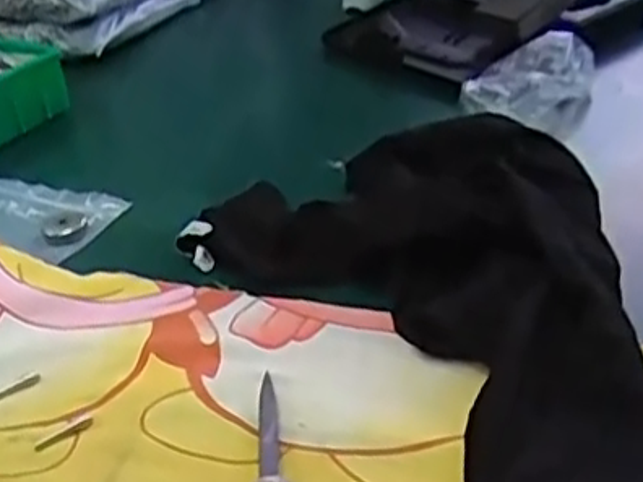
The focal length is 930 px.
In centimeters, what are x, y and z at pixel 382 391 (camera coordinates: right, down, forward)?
(2.8, 6.9, 42.7)

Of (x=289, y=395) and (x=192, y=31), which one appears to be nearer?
(x=289, y=395)

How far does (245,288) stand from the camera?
516 mm

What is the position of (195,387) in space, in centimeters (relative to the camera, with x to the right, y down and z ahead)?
(-6.1, 7.1, 45.1)

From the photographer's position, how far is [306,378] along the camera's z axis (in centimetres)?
44.0

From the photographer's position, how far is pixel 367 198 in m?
0.522

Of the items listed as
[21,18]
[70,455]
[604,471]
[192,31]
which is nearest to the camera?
[604,471]

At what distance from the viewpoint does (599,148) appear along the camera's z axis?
0.674m

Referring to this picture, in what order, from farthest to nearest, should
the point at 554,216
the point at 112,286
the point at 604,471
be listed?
the point at 112,286
the point at 554,216
the point at 604,471

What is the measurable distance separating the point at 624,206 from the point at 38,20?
0.552m

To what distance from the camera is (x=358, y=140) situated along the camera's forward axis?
2.863 feet

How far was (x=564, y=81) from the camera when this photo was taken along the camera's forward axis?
671mm

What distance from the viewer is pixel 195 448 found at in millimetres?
412

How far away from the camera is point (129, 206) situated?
2.054ft

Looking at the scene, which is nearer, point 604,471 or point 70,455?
point 604,471

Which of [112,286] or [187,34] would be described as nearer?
[112,286]

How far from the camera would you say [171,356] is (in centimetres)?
46.9

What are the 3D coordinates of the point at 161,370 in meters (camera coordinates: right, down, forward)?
(-0.080, 0.065, 0.462)

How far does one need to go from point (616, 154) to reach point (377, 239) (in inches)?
9.77

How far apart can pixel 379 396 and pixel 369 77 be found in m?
0.467

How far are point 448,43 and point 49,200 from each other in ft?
1.141

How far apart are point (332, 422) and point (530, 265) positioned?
0.398 feet

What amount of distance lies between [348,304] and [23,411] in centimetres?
17.4
